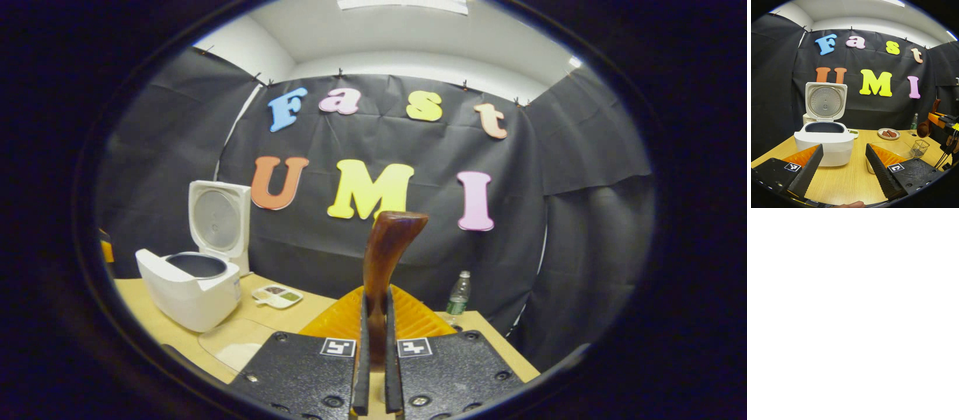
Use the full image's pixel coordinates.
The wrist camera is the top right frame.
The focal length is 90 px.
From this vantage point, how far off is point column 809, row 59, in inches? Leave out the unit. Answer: 32.7
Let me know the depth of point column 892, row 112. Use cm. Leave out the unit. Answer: 94.2
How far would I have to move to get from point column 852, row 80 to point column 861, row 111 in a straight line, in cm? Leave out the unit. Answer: 37.0
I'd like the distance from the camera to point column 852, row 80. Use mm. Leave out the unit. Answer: 919
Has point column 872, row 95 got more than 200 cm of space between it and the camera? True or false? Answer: False.
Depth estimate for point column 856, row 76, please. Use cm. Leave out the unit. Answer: 92.0
